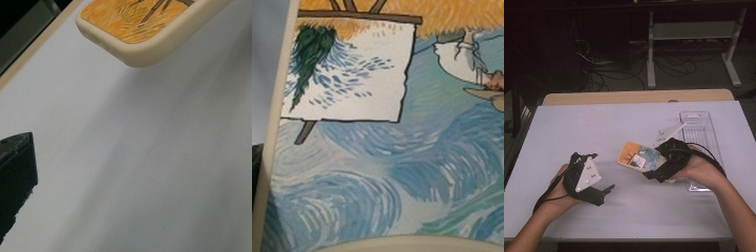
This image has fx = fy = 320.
Operator: Report the depth value at the painted phone case located at (x=415, y=143).
1: 0.290 m
2: 0.073 m
3: 0.037 m
4: 0.146 m
Robot: 2: 0.073 m
Operator: I'm wondering how far the point at (x=438, y=100) is from the painted phone case located at (x=415, y=143).
1: 0.026 m
2: 0.013 m
Robot: 2: 0.013 m
Operator: At what distance from the camera does the point at (x=463, y=238) appear?
1: 0.022 m
2: 0.038 m
3: 0.110 m
4: 0.065 m
Robot: 4: 0.065 m
Operator: Looking at this photo, what's the depth of the point at (x=438, y=100)?
1: 0.078 m
2: 0.147 m
Robot: 1: 0.078 m
Operator: What's the distance between the point at (x=403, y=6) and the point at (x=472, y=178)?
1: 0.054 m
2: 0.089 m
3: 0.033 m
Robot: 1: 0.054 m
Operator: Guess how far the point at (x=472, y=178) is from the lens.
1: 0.034 m
2: 0.070 m
3: 0.008 m
4: 0.016 m
Robot: 2: 0.070 m
Operator: How far away does the point at (x=324, y=144) sit from the point where this was shot?
1: 0.025 m
2: 0.014 m
3: 0.043 m
4: 0.074 m
Robot: 4: 0.074 m
